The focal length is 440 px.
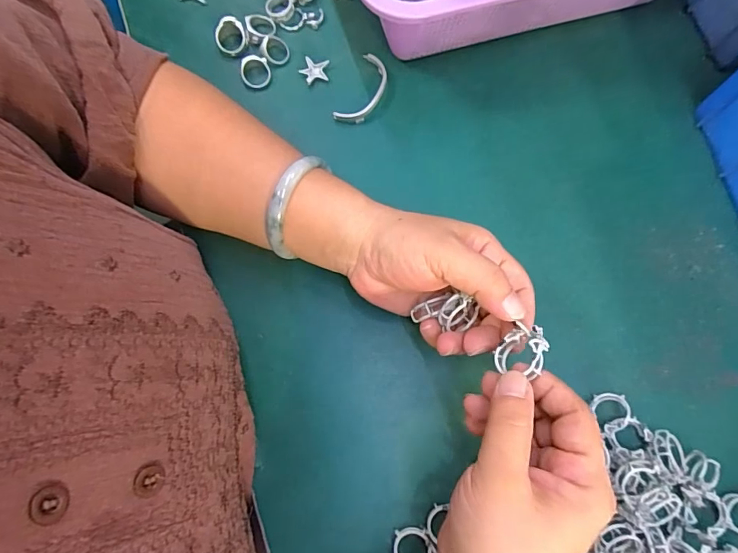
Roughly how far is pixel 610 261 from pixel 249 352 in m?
0.276

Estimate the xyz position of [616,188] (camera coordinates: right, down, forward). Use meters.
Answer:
(0.197, -0.070, 0.345)

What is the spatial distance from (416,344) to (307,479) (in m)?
0.115

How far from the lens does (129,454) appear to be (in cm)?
18.7

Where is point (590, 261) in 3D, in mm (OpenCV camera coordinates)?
(169, -11, 330)

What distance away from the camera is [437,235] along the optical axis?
0.234 m

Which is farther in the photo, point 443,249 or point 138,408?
point 443,249

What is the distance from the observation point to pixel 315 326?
0.315 meters

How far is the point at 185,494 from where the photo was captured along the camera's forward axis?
20.1 cm

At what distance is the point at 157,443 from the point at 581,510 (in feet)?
0.612

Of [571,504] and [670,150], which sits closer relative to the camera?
[571,504]

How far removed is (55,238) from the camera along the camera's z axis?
18.3 cm

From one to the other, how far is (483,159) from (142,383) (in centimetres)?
28.3

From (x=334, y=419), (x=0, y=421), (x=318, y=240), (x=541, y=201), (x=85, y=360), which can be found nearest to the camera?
(x=0, y=421)

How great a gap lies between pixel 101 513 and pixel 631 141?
16.59 inches

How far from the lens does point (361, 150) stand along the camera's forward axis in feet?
1.160

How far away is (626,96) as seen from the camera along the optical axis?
0.368 meters

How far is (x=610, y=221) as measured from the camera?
0.338m

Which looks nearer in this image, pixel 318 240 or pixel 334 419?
pixel 318 240

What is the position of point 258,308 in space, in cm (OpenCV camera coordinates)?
(-7.8, 2.3, 31.6)

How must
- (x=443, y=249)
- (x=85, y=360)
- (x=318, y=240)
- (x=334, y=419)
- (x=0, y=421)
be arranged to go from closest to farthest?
(x=0, y=421), (x=85, y=360), (x=443, y=249), (x=318, y=240), (x=334, y=419)

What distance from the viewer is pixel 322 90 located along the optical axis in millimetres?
364

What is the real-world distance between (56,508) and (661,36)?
20.50 inches
